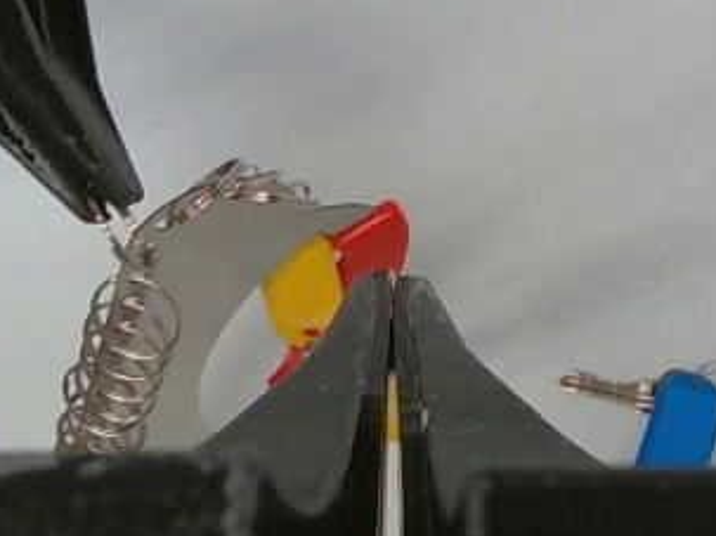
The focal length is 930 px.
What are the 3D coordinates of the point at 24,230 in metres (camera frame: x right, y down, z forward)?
(-0.138, -0.016, 0.390)

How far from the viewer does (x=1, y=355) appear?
36.6 cm

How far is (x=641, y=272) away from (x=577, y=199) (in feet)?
0.125

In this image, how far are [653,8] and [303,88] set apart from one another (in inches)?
6.13

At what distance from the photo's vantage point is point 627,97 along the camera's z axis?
37.0 cm

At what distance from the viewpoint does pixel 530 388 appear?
0.326 metres

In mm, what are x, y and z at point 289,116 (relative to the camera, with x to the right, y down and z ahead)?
(-29, -65, 393)

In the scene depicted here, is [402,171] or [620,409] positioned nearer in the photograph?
[620,409]

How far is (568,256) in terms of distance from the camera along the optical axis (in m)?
0.345

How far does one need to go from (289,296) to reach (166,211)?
37 mm

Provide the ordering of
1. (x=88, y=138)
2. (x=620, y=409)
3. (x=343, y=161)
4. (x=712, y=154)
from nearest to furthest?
(x=88, y=138), (x=620, y=409), (x=712, y=154), (x=343, y=161)

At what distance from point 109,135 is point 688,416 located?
21.0cm

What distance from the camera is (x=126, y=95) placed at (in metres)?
0.413

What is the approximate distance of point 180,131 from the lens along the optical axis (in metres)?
0.400

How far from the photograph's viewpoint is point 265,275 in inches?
8.96

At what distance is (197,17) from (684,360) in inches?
10.34

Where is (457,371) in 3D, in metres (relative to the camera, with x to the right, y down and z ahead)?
(0.011, 0.011, 0.103)

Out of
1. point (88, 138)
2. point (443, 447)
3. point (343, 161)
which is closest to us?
point (443, 447)

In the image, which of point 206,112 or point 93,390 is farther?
point 206,112

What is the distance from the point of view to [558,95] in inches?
14.78

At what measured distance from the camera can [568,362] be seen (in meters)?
0.327

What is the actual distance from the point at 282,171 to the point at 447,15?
10.4 cm
